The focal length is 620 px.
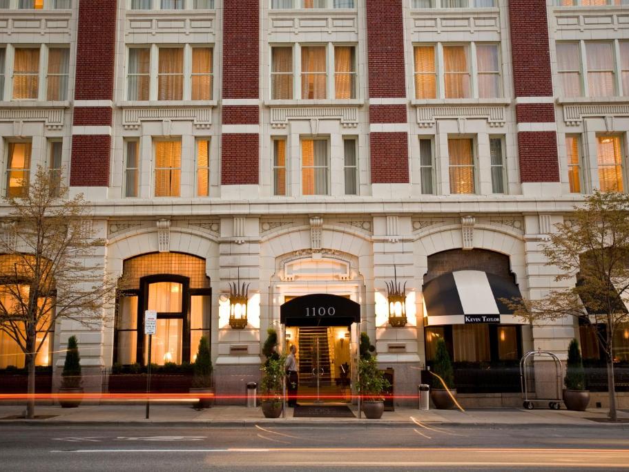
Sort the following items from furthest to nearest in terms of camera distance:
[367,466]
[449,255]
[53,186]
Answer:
[449,255] > [53,186] > [367,466]

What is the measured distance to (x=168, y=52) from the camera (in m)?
24.2

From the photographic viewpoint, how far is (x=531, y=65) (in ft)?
77.2

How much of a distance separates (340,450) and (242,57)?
16.0 metres

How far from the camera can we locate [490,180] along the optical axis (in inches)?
915

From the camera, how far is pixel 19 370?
2180cm

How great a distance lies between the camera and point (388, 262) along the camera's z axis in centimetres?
2219

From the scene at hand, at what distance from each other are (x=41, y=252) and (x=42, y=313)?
6.16 feet

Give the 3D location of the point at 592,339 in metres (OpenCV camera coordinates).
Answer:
(10.05, 3.75, 22.50)

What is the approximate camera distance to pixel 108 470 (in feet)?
32.8

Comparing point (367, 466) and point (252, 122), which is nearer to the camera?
point (367, 466)

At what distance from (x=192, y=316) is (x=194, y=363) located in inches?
87.3

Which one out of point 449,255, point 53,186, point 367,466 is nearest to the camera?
point 367,466

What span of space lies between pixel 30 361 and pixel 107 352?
12.6 ft

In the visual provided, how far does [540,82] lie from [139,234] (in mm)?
16021

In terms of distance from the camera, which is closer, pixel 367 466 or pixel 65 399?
pixel 367 466

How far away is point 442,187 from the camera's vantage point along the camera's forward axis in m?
23.1

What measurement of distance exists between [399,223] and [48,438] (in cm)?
1336

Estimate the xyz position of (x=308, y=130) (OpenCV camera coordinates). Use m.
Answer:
(-0.23, -3.97, 23.31)

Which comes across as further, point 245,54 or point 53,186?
point 245,54

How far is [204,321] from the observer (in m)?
22.6

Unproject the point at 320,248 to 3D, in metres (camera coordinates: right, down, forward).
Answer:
(0.23, 0.45, 22.58)

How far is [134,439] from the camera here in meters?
14.0
